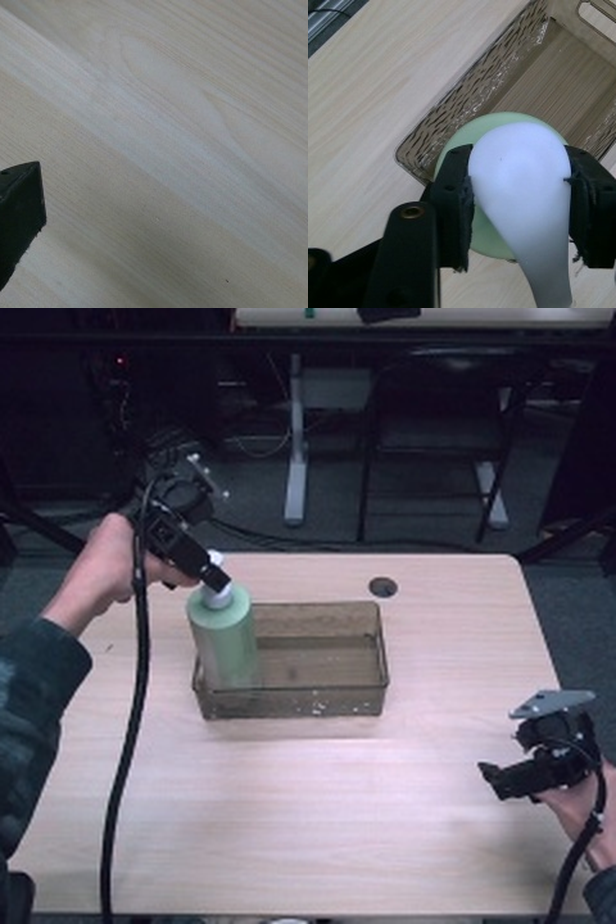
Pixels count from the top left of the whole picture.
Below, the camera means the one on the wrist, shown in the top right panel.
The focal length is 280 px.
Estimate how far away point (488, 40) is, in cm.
36.2
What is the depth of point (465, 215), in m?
0.08
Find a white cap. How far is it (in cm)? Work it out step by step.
Pixel: (521, 186)
Edge pixels: (486, 215), (569, 214)
Span in the image = √((569 − 486)² + (215 − 214)²) = 83 px
True span ≈ 2.8 cm
Depth = focal length × true span / span in the image = 280 × 2.8 / 83 = 9.4 cm
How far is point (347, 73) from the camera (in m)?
0.36
